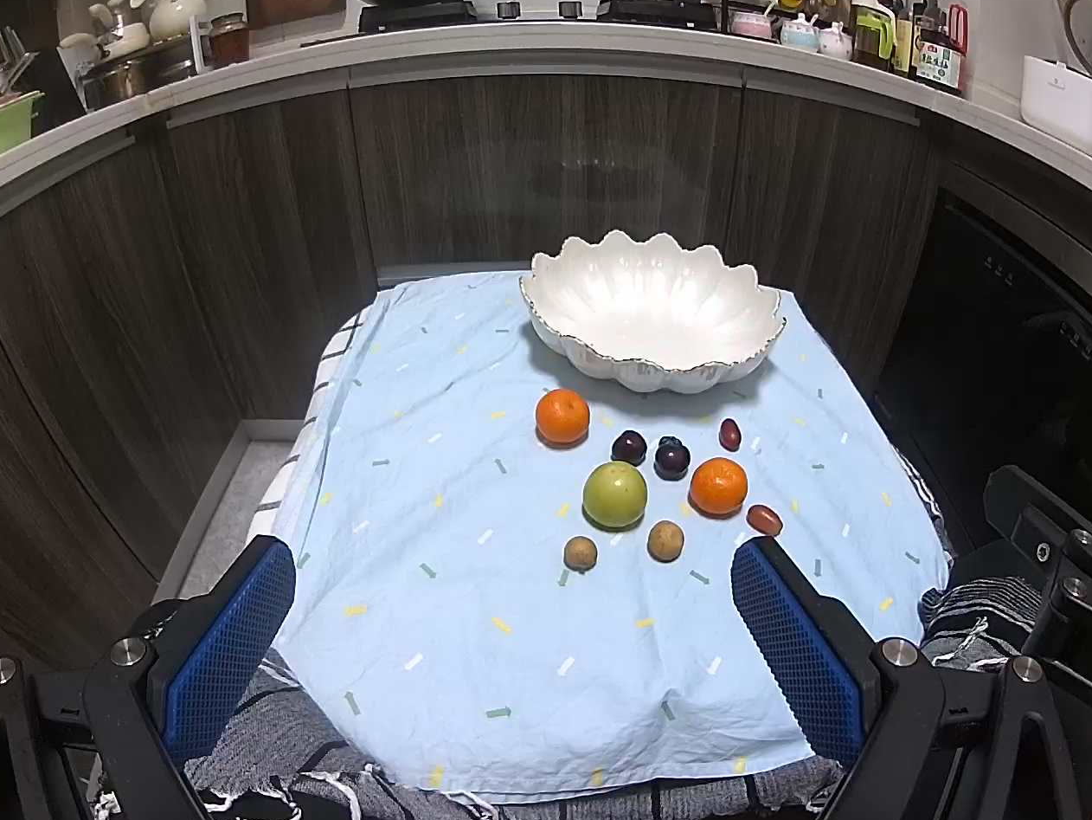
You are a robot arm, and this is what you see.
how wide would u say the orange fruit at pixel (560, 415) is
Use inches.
My estimate is 1.8 in.
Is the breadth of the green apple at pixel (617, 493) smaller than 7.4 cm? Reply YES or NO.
YES
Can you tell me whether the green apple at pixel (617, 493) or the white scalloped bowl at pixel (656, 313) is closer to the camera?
The green apple.
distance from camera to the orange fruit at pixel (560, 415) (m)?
Approximately 0.442 m.
